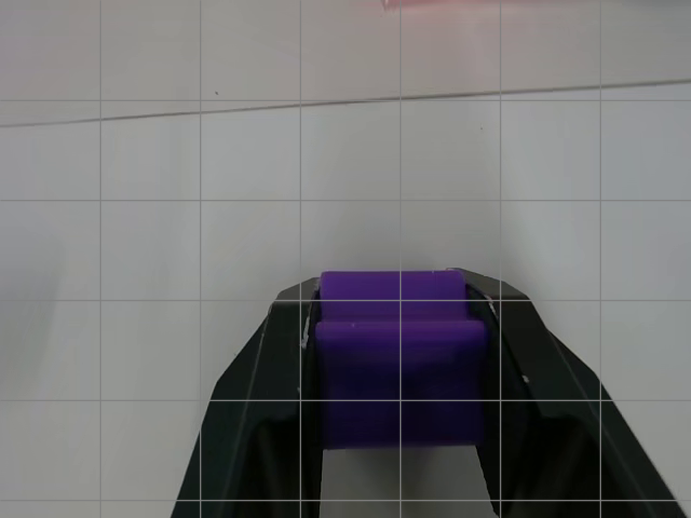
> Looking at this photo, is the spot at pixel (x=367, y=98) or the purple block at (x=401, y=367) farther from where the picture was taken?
The spot at pixel (x=367, y=98)
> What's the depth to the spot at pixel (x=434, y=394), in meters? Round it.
0.07 metres
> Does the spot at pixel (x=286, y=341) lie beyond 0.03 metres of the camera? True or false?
True
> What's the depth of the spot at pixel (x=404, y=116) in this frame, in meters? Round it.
0.13 metres
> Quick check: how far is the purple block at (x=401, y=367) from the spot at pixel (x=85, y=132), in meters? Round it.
0.12 metres
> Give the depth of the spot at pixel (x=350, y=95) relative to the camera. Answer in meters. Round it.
0.13 metres
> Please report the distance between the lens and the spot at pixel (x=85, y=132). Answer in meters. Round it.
0.13 metres
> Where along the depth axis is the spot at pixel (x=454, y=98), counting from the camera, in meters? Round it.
0.13 metres
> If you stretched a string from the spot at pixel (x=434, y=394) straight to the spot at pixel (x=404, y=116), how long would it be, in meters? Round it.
0.08 metres
